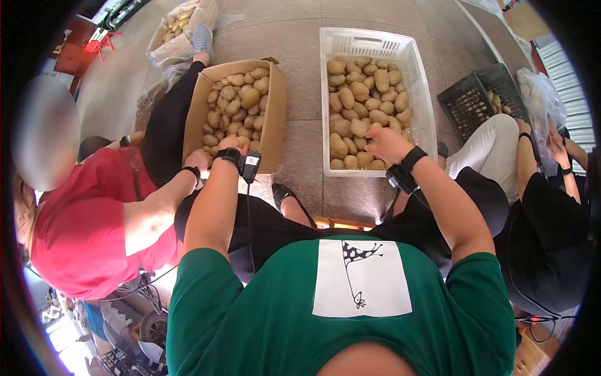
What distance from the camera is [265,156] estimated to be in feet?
1.99

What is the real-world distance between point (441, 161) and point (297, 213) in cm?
65.5

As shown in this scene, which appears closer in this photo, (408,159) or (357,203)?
(408,159)

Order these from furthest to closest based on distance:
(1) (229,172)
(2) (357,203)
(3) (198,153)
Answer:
(2) (357,203) → (3) (198,153) → (1) (229,172)

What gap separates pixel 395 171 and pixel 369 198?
36.7 cm

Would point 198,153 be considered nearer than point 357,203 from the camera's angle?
Yes

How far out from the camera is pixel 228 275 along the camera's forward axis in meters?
0.23

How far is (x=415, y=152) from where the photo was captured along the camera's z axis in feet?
1.01

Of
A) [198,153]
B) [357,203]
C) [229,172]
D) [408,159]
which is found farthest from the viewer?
[357,203]

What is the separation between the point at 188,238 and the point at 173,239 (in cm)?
25.4

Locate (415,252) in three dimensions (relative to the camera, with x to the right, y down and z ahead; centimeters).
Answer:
(17.3, 9.0, 26.3)

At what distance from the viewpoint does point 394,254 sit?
25.7 centimetres

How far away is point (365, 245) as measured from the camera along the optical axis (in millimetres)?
284

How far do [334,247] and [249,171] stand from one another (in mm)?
245

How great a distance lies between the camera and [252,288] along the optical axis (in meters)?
0.22

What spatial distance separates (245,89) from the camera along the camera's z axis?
568 mm

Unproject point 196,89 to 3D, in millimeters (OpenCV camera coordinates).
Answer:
(-406, -391, 544)

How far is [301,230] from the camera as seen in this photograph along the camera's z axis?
17.17 inches

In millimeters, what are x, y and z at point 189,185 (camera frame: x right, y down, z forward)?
(-324, -30, 458)

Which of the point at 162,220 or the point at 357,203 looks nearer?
the point at 162,220

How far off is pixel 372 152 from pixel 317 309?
340 millimetres

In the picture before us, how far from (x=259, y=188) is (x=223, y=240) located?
44.8cm

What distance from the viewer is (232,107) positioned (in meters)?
0.60
